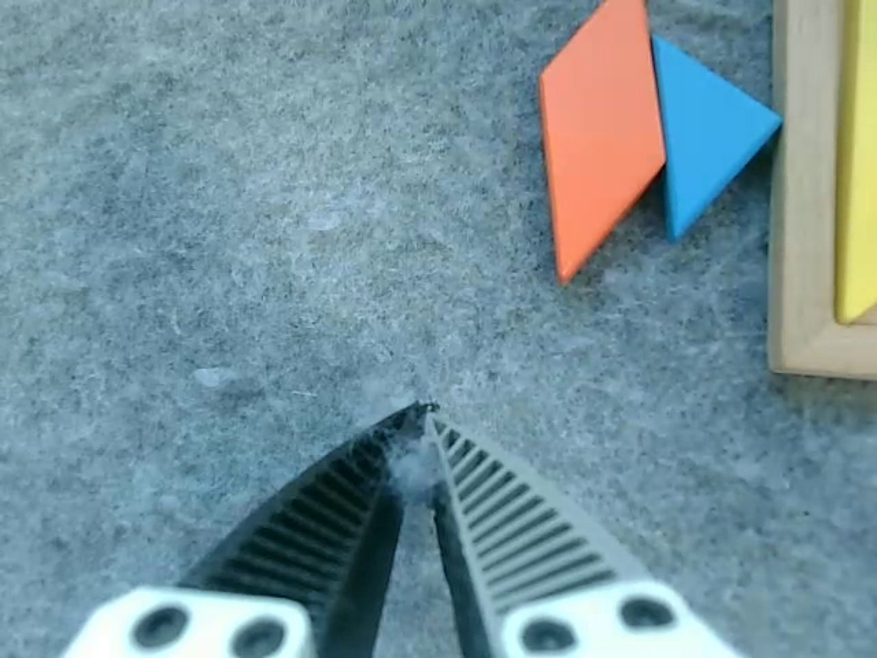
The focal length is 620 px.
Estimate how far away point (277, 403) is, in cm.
14.8
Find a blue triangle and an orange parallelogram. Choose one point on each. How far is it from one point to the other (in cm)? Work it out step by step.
Blue triangle: at (706, 130), depth ~ 13.1 cm
Orange parallelogram: at (603, 130), depth ~ 13.5 cm
Difference across the image ~ 2.1 cm
Depth difference = 13.5 - 13.1 = 0.4 cm
Straight-line distance = sqrt(difference across the image**2 + depth difference**2) = sqrt(2.1**2 + 0.4**2) = 2.1 cm
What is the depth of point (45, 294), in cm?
16.3
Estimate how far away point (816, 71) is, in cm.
12.9
